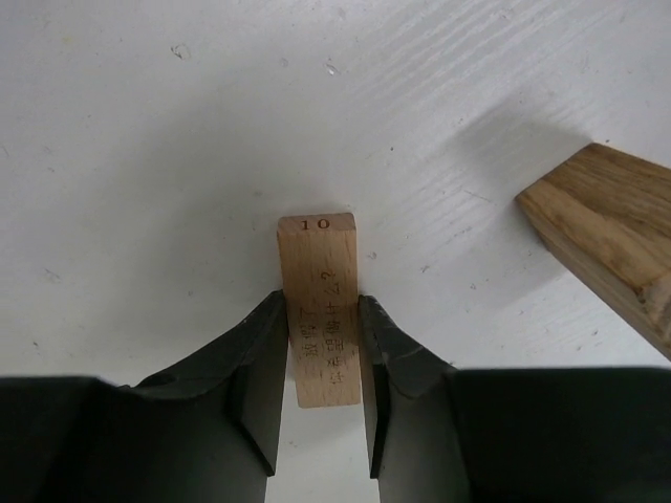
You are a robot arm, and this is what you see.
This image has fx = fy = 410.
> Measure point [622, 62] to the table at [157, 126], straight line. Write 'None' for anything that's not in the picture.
approximately 13.7cm
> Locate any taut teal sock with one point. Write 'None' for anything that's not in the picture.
None
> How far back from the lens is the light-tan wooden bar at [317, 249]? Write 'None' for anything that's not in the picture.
approximately 12.7cm
